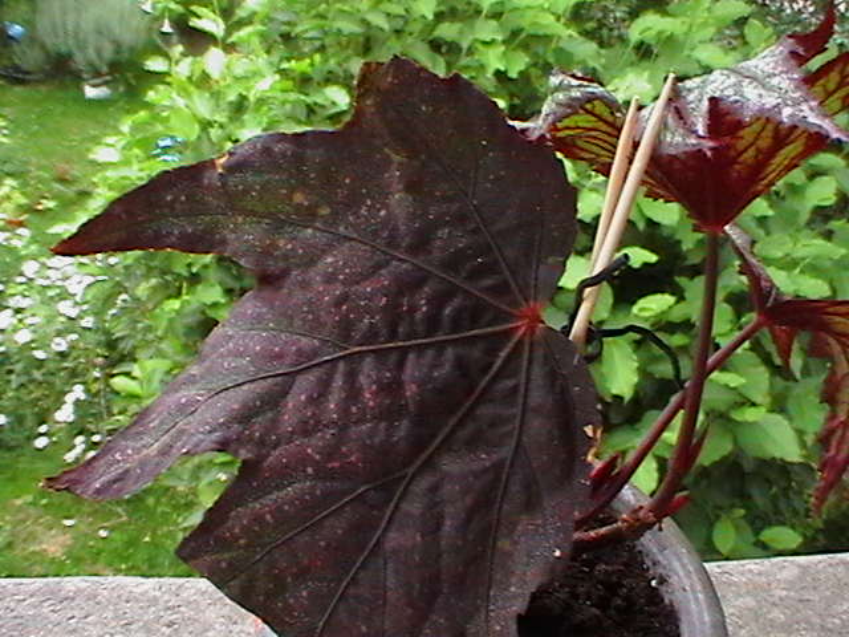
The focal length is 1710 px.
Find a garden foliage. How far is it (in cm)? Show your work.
Position in the image: (372, 365)
Opposite edges: (368, 67), (380, 632)
Apparent size = sqrt((380 - 368)^2 + (632 - 67)^2) = 565 px
Real size ≈ 18.2 cm
Distance from the camera = focal length * real size / apparent size = 1710 * 18.2 / 565 = 55.1 cm
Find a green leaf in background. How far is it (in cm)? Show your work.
Position in the image: (770, 439)
Opposite edges: (734, 430), (800, 446)
Apparent size = sqrt((800 - 734)^2 + (446 - 430)^2) = 68 px
Real size ≈ 4.3 cm
Distance from the camera = focal length * real size / apparent size = 1710 * 4.3 / 68 = 108.1 cm
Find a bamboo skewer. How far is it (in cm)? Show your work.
Position in the image: (620, 206)
Opposite edges: (572, 341), (670, 73)
Apparent size = sqrt((670 - 572)^2 + (341 - 73)^2) = 285 px
Real size ≈ 10.1 cm
Distance from the camera = focal length * real size / apparent size = 1710 * 10.1 / 285 = 60.6 cm
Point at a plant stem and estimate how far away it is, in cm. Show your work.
Position in the image: (693, 389)
Opposite edges: (661, 516), (719, 235)
Apparent size = sqrt((719 - 661)^2 + (516 - 235)^2) = 287 px
Real size ≈ 10.6 cm
Distance from the camera = focal length * real size / apparent size = 1710 * 10.6 / 287 = 63.2 cm
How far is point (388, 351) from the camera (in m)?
0.559
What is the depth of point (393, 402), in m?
0.555
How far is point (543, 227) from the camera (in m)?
0.559
